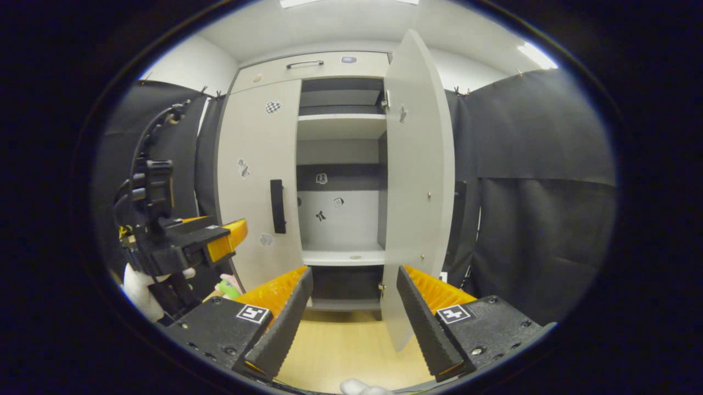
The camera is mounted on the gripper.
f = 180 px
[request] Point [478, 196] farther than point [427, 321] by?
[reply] The front-to-back separation from point [427, 321] back to point [478, 196] is 913 millimetres.
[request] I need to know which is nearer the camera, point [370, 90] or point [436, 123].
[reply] Point [370, 90] and point [436, 123] differ in depth, and the closer of them is point [436, 123].
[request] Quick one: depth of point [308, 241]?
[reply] From the viewpoint of this photo, point [308, 241] is 732 millimetres away.
